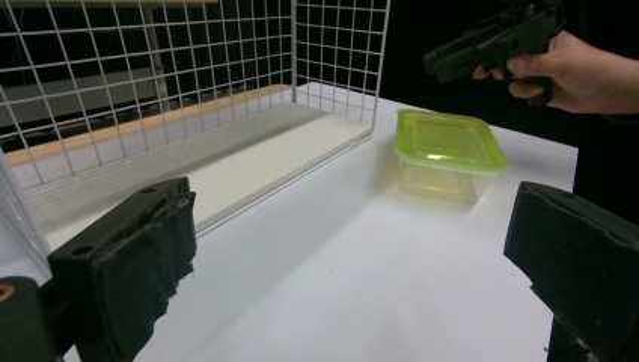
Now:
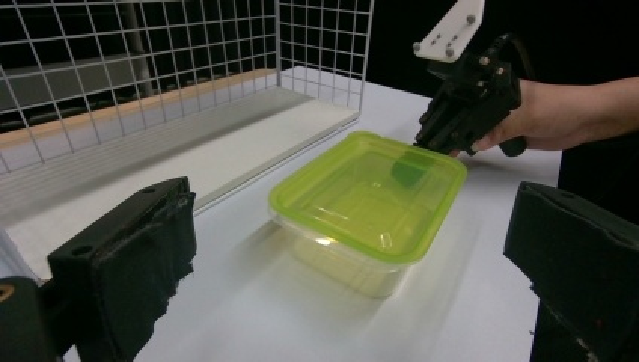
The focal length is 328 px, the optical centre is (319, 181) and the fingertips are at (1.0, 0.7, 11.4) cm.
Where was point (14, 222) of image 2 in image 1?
[48, 231]
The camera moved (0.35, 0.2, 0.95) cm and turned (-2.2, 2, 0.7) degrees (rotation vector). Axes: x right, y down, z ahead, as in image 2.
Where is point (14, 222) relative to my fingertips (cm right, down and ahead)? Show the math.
Match in image 1: (48, 231)
Lens distortion: small
Corrected for the turn = (48, 231) rotated by (2.2, -2, -0.7) degrees = (30, 223)
Shift in x = 30 − 14 = 16 px
Pixels from centre = 30 − 319 = -289 px
Depth = (focal length × move right − pixels from centre × move ahead) / shift = (328 × 0.35 − (-289) × 0.95) / 16 = (114.8 − (-274.55)) / 16 = 389.35 / 16 = 24.3 cm
Right of the camera ≈ -22.8 cm
Down from the camera ≈ 3.1 cm
From the fingertips = (right, down, depth) − fingertips = (-22.8, 3.1, 24.3) − (1.0, 0.7, 11.4) = (-23.8, 2.4, 12.9) cm
Between the fingers? no
